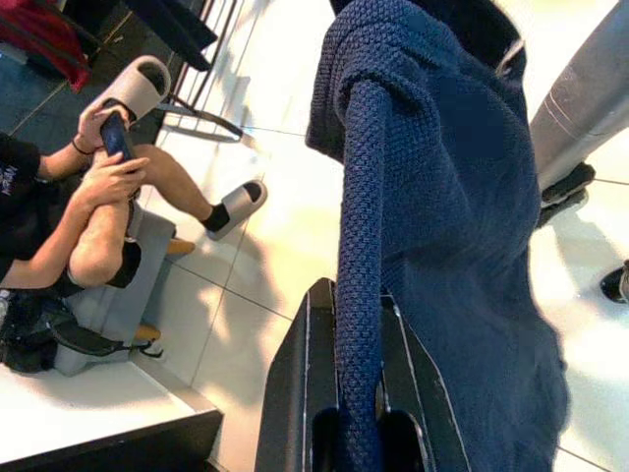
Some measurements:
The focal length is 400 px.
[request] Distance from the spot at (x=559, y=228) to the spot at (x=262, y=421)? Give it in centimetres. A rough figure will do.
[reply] It comes to 83 cm.
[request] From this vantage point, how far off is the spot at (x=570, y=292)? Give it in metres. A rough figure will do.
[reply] Around 0.71 m.
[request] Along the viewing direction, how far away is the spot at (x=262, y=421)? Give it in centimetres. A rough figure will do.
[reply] 7 cm or so.
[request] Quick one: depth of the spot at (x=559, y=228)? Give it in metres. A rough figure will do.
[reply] The spot at (x=559, y=228) sits about 0.75 m away.
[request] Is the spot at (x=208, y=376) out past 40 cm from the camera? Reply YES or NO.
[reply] YES
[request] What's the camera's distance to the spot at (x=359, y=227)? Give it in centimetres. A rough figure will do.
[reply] Maybe 7 cm.
